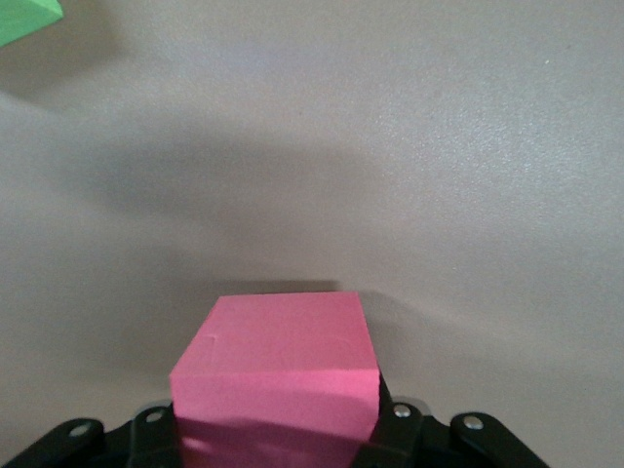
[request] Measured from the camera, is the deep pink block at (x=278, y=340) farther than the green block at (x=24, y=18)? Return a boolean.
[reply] False
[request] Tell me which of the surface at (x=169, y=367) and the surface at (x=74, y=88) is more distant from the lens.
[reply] The surface at (x=169, y=367).
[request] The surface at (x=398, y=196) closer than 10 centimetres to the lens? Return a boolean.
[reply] False
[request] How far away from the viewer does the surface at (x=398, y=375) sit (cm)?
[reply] Around 19 centimetres.
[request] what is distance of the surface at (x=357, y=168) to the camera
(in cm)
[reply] Around 17 centimetres.
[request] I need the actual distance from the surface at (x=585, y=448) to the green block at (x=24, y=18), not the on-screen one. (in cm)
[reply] Around 32 centimetres.
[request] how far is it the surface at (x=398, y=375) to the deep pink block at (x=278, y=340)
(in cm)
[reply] Around 9 centimetres.
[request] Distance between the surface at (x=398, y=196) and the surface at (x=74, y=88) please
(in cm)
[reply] Around 15 centimetres.
